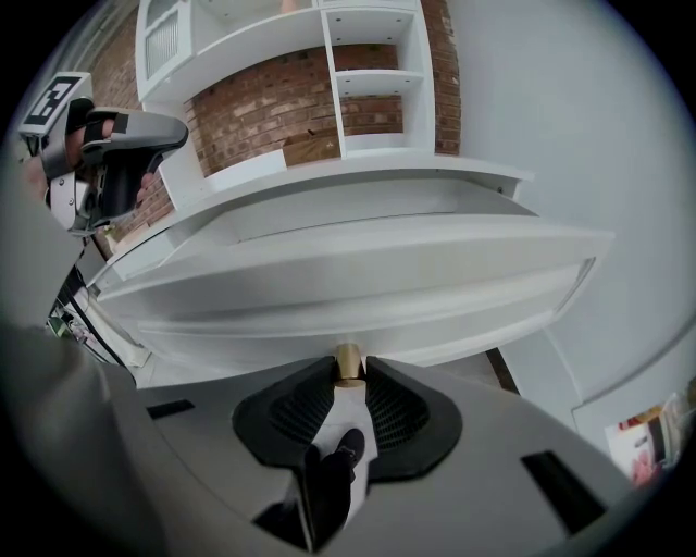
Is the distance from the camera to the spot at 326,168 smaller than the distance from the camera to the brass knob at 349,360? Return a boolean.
False
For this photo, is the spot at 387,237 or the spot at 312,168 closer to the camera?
The spot at 387,237
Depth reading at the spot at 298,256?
81mm
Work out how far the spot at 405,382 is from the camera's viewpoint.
69mm
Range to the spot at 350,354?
105mm
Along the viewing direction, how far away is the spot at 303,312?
100mm
